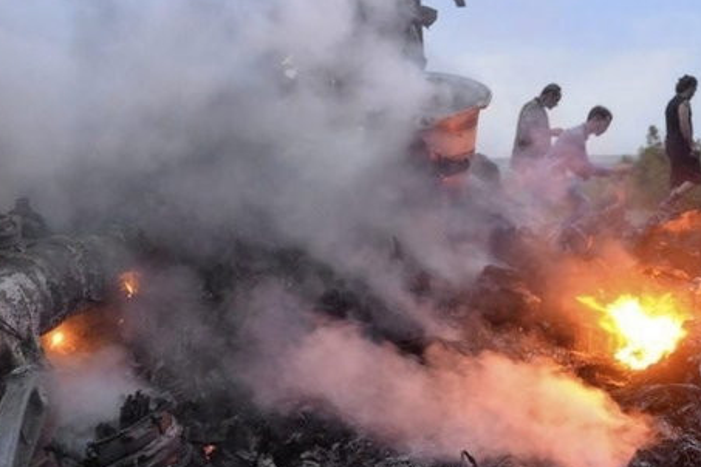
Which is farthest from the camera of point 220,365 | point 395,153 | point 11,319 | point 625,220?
point 625,220

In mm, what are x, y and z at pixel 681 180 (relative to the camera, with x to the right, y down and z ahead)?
(4192, -681, 11462)

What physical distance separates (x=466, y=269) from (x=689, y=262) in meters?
2.50

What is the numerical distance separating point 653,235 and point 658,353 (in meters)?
3.23

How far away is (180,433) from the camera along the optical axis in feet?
20.1

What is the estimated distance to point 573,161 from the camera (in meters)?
11.4

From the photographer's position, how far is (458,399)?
23.5ft

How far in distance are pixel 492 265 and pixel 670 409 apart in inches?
112

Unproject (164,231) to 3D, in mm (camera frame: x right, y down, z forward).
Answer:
(-1811, -23, 8365)

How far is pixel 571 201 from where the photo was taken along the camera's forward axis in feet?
37.4

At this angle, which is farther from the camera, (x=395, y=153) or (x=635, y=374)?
(x=395, y=153)

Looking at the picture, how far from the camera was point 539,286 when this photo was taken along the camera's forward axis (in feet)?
28.6

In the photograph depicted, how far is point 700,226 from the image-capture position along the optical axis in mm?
10206

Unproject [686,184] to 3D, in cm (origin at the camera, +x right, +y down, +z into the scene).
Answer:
(423, -62, 1140)

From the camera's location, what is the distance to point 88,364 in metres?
7.37

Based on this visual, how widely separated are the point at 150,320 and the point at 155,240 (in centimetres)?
78

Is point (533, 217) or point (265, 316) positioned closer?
point (265, 316)

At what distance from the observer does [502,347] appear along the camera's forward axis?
8.17 meters

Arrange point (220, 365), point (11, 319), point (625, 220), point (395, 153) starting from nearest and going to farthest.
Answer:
point (11, 319)
point (220, 365)
point (395, 153)
point (625, 220)

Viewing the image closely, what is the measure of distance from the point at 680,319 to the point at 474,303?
184 cm

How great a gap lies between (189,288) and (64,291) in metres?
1.54

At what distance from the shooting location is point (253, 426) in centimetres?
696
